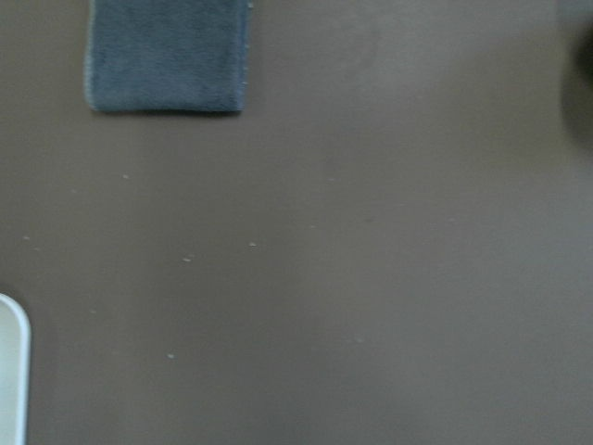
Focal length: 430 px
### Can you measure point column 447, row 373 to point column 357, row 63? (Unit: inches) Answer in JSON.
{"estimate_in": 9.9}

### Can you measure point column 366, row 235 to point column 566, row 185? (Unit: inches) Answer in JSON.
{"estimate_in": 6.1}

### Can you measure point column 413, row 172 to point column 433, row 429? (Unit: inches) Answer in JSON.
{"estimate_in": 7.8}

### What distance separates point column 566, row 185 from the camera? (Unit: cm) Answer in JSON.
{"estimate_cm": 32.5}

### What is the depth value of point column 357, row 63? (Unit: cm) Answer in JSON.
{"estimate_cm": 33.7}

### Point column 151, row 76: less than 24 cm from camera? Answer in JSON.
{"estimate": false}

